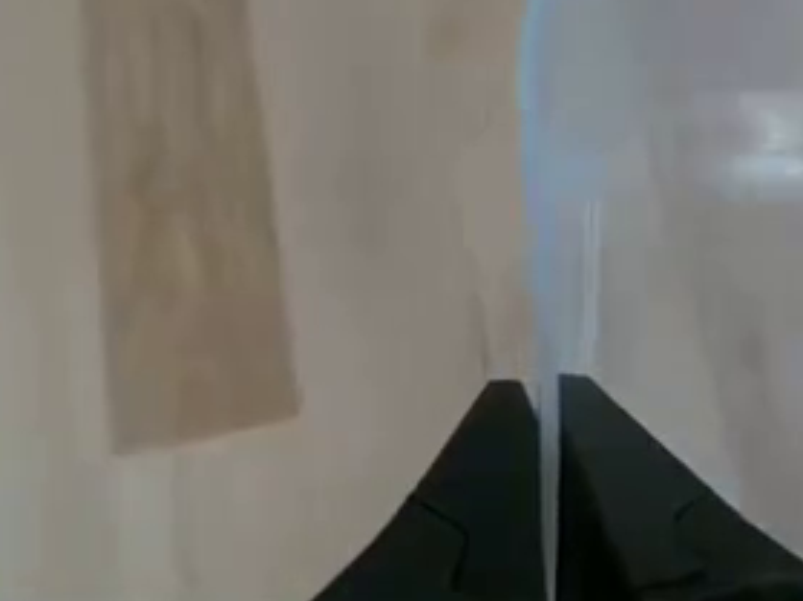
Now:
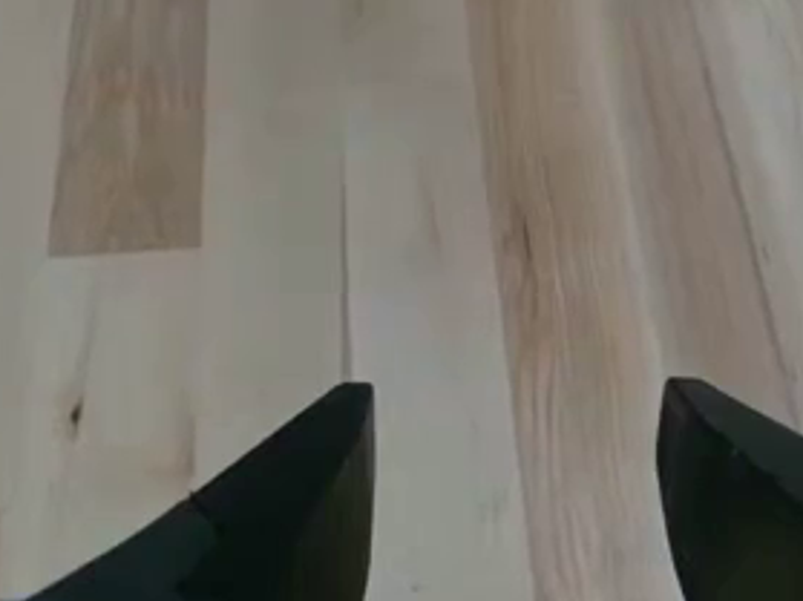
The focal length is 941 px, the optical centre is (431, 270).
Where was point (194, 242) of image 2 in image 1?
[291, 409]
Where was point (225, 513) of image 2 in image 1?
on the gripper
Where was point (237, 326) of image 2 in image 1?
[366, 528]
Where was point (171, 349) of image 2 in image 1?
[285, 571]
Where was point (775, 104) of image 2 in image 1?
out of view
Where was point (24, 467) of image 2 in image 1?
out of view
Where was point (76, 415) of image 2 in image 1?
out of view
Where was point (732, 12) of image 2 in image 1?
out of view
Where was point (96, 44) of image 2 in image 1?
[124, 141]
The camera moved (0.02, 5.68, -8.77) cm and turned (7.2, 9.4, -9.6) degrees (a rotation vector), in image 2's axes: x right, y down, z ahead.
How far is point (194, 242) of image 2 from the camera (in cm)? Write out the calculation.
In image 1: (291, 409)
Lens distortion: small
Without the rotation = (291, 409) rotated by (-7.2, -9.4, 9.6) degrees = (89, 500)
Disparity in y = 500 − 242 = 258 px
Pixels from centre = 500 − 270 = 230 px
Depth = (focal length × move down − pixels from centre × move ahead) ÷ disparity = (941 × 5.68 − 230 × (-8.77)) ÷ 258 = (5344.88 − (-2017.1)) ÷ 258 = 7361.98 ÷ 258 = 28.5 cm
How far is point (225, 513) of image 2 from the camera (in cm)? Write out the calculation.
In image 1: it moves with the camera, so can't triangulate
Estimated depth ≈ 7.2 cm
